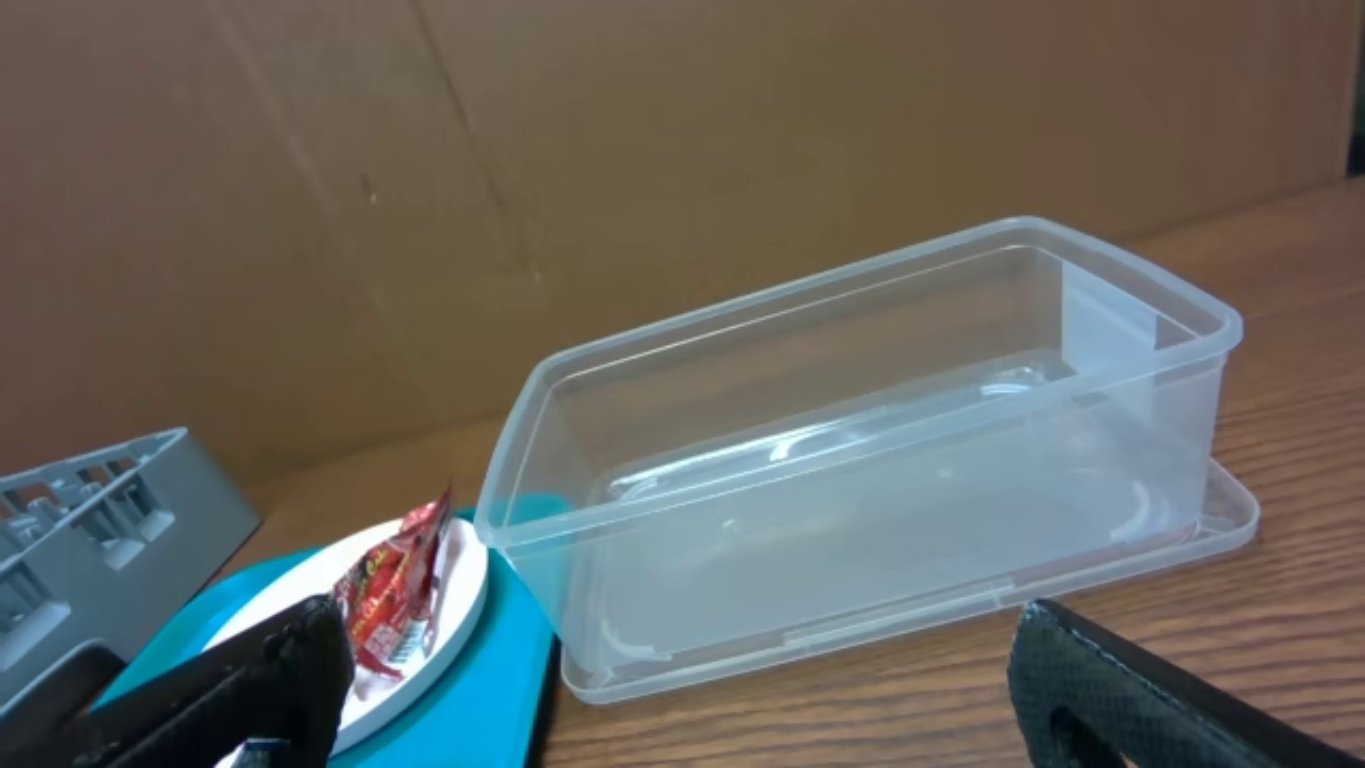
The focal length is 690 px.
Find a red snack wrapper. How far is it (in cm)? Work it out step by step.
Location: (387, 596)
Endpoints: (366, 555), (437, 598)
Span in the image = sqrt((437 - 366)^2 + (598 - 555)^2) = 83 px
Physical span ≈ 4.8 cm
Depth = focal length * physical span / span in the image = 690 * 4.8 / 83 = 39.9 cm
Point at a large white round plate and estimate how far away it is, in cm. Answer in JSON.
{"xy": [306, 572], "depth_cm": 46.2}
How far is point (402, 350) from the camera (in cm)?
63.7
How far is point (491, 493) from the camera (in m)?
0.307
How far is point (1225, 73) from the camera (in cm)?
51.8
